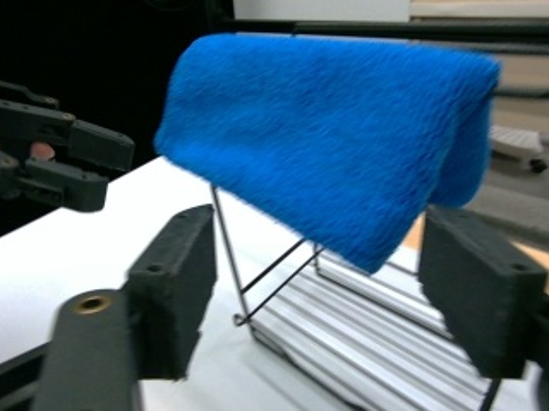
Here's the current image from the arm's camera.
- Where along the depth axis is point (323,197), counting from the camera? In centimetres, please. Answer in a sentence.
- Seen from the camera, point (323,197) lies at a depth of 14.5 cm.
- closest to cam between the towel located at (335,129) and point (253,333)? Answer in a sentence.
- Measured from the camera, the closer of the towel located at (335,129) and point (253,333) is the towel located at (335,129).
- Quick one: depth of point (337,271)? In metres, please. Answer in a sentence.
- Point (337,271) sits 0.425 m from the camera.
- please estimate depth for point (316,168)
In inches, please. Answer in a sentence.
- Point (316,168) is at a depth of 5.9 in.
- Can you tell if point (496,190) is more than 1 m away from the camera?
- yes
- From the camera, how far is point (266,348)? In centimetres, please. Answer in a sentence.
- From the viewpoint of this photo, point (266,348) is 35.5 cm away.
